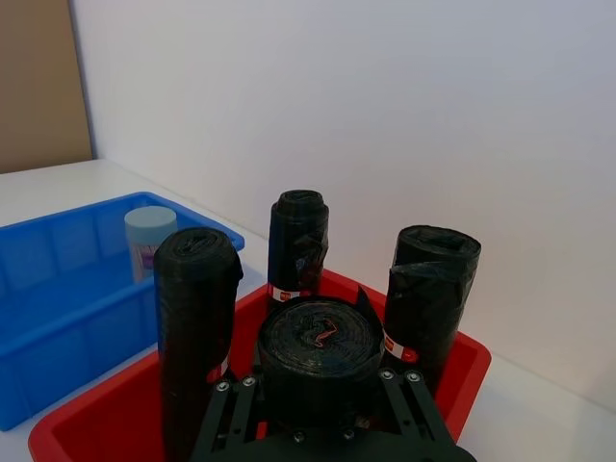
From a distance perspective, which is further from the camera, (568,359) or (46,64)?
(46,64)

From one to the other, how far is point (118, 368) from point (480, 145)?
36.2cm

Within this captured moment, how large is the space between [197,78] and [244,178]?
0.153m

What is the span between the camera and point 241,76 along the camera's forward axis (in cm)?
47.3

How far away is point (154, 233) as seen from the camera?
367 mm

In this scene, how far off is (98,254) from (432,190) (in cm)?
37.4

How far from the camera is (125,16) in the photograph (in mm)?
574

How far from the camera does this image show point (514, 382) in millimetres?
347

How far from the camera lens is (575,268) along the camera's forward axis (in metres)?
0.312

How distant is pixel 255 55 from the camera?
0.449m

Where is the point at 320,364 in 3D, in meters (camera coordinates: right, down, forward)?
(0.004, 0.043, 0.121)

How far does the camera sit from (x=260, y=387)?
140mm

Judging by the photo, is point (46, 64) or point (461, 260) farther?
point (46, 64)

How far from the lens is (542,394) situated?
33.7 cm

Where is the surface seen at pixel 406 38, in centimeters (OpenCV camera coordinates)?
(9.0, -17.5, 33.9)

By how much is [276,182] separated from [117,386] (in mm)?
323

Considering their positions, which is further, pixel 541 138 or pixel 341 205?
pixel 341 205
